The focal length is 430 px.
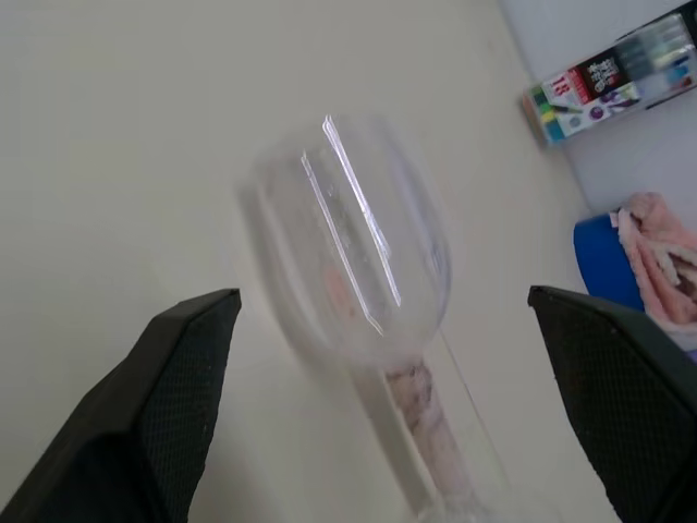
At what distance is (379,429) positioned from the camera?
0.595ft

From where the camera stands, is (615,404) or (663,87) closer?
(615,404)

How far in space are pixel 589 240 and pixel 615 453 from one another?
0.456 m

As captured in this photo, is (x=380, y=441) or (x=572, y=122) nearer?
(x=380, y=441)

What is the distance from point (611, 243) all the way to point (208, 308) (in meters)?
0.476

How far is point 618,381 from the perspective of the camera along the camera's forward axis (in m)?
0.068

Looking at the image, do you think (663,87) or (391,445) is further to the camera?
(663,87)

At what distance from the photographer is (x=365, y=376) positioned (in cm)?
18.5

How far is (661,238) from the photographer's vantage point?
42.5 centimetres

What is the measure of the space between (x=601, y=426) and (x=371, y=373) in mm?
121

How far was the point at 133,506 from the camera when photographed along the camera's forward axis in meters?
0.059

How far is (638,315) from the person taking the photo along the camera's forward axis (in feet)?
0.240

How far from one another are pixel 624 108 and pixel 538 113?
85 millimetres

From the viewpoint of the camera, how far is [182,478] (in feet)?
0.222

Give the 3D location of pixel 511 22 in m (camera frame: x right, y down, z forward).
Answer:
(0.216, -0.312, 0.550)

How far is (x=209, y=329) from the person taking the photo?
8.1 cm

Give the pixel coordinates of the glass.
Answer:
[354, 263]

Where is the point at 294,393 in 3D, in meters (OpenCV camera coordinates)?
(-0.019, 0.049, 0.159)
